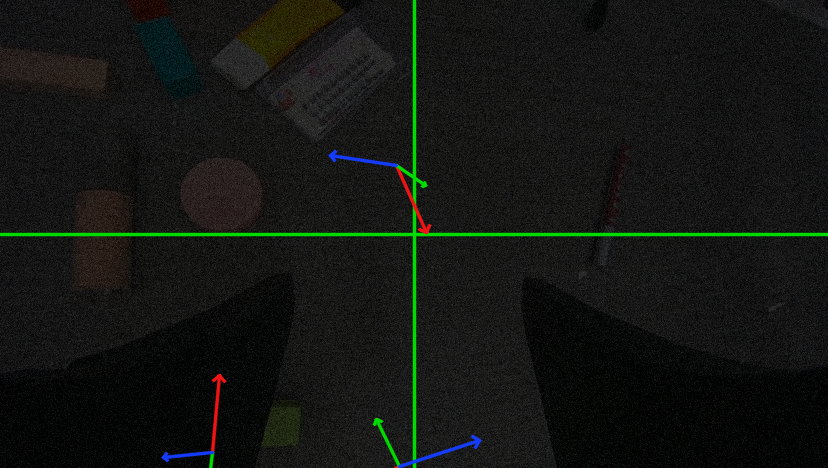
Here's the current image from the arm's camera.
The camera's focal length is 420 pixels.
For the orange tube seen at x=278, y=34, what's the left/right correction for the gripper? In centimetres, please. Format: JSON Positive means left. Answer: {"left_cm": 10.5}
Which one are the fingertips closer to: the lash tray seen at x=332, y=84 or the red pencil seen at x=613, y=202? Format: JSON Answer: {"value": "lash tray"}
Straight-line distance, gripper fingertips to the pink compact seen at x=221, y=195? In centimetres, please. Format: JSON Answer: {"value_cm": 20.8}
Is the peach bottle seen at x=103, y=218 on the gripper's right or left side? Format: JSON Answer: {"value": "left"}
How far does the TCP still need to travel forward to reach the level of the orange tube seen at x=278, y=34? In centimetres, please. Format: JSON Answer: {"value_cm": 25.5}
